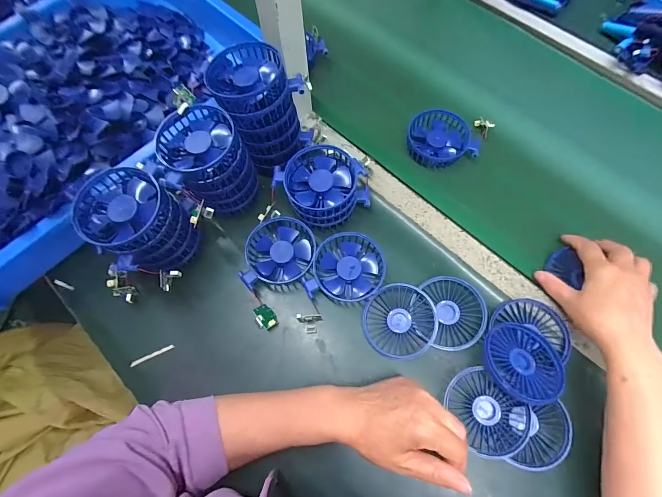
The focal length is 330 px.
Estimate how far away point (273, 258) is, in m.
0.421
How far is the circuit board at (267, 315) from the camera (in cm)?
41.9
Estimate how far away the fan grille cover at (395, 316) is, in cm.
41.1
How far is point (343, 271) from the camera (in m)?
0.411
